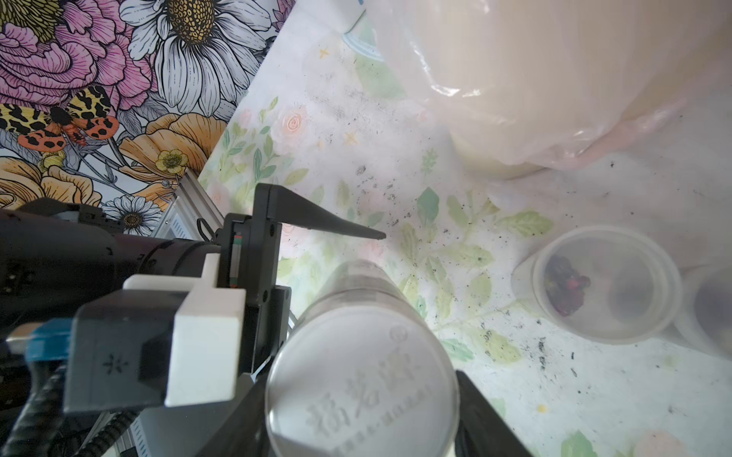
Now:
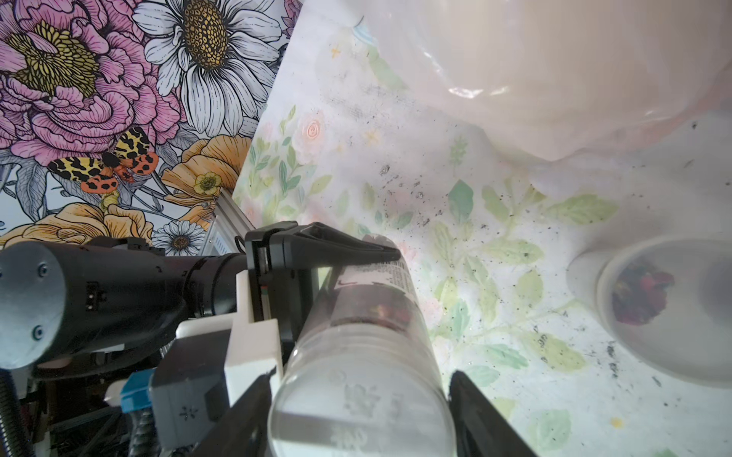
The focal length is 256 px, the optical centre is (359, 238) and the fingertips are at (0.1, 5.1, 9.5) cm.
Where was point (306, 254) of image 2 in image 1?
[290, 207]
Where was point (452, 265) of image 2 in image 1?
[415, 264]
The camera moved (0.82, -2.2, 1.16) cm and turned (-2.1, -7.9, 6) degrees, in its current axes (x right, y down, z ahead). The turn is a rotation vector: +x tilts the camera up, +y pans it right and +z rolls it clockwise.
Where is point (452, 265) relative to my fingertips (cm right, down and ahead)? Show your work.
In image 1: (415, 264)
Lens distortion: small
With the camera's turn undone = (415, 264) rotated by (2.1, 7.9, -6) degrees = (455, 247)
Shift in y = 247 - 265 = -18 px
Pixels from centre = 247 - 238 = 9 px
Depth = (focal length · move down - pixels from centre · move ahead) / shift = (256 · (-2.2) - 9 · 1.16) / (-18) = (-563.2 - 10.44) / (-18) = -573.64 / (-18) = 31.9 cm
Right of the camera ≈ 11.6 cm
Down from the camera ≈ 3.1 cm
Offset = (right, down, depth) - fingertips = (11.6, 3.1, 31.9) - (0.1, 5.1, 9.5) = (11.5, -2.0, 22.4) cm
Between the fingers? no
